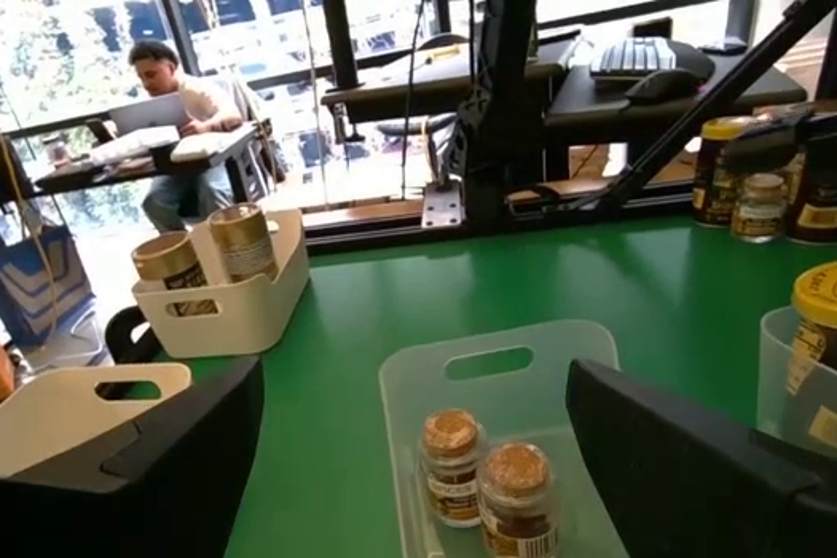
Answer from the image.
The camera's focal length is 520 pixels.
Suppose a tracker confused the two and placed the tan-lidded jar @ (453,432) at the lid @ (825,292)'s location. In the image, is its error toward the right or left?
[A] left
[B] right
Answer: B
If this photo were mirrored left to right, would the lid end up on the left half?
[A] no
[B] yes
Answer: B
From the wrist camera's view, on which side of the gripper, left or right, could another object sit without sharing the tan-lidded jar's side?
[A] right
[B] left
Answer: B
Zoomed in at the bottom of this image and scrolling up, which of the tan-lidded jar or the lid comes into view first?
[A] the tan-lidded jar
[B] the lid
Answer: A
